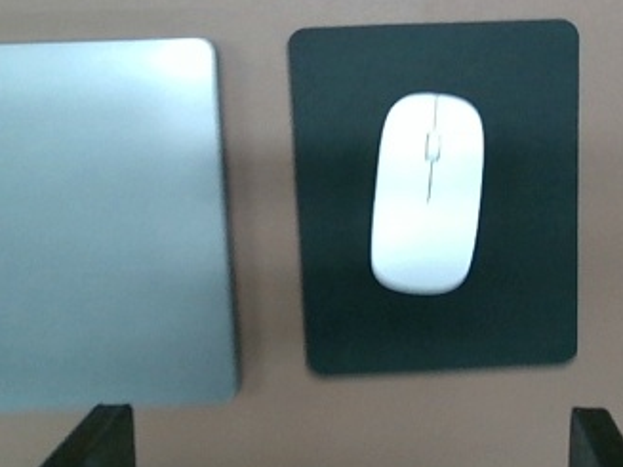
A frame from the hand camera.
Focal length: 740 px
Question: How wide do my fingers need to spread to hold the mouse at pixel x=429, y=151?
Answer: 62 mm

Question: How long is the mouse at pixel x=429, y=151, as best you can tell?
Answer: 119 mm

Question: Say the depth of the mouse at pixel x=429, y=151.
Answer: 424 mm

